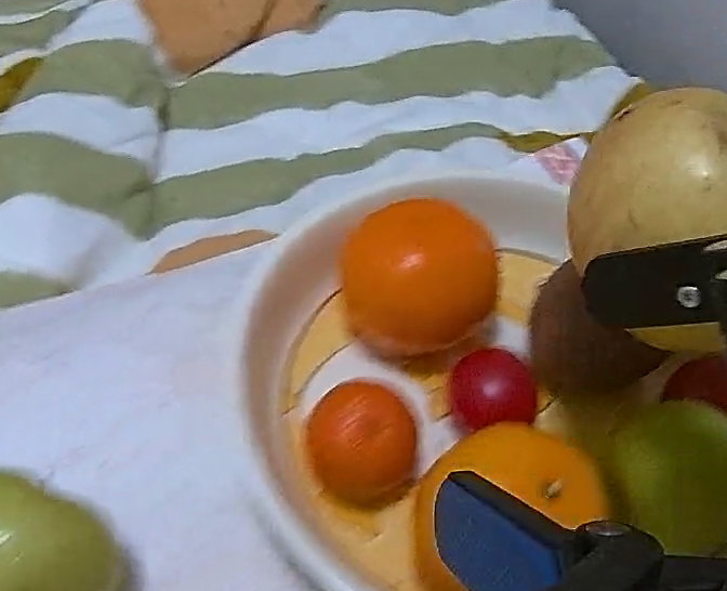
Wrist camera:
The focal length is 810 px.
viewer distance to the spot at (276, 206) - 60.3 cm
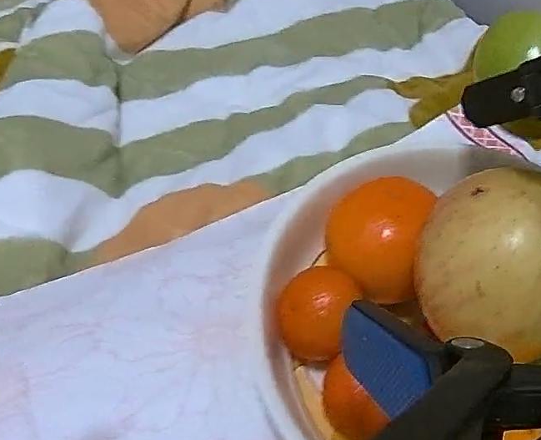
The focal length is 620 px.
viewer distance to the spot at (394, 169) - 30.4 cm
